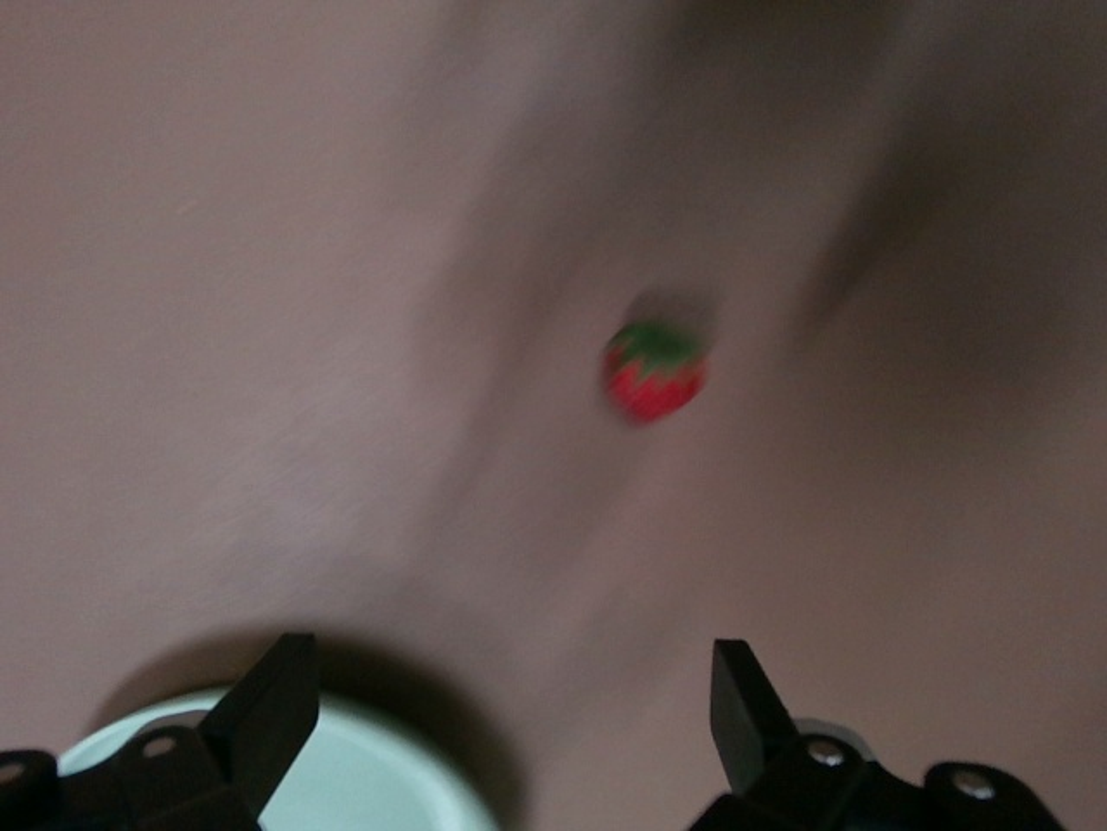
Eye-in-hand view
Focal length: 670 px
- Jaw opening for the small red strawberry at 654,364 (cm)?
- Around 3.3 cm, I'd say.
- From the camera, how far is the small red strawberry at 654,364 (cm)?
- Maybe 22.1 cm.
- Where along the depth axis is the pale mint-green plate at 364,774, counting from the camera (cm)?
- The camera is 28.3 cm from the pale mint-green plate at 364,774.
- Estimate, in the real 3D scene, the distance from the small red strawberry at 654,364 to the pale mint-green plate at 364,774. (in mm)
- Close to 213 mm.
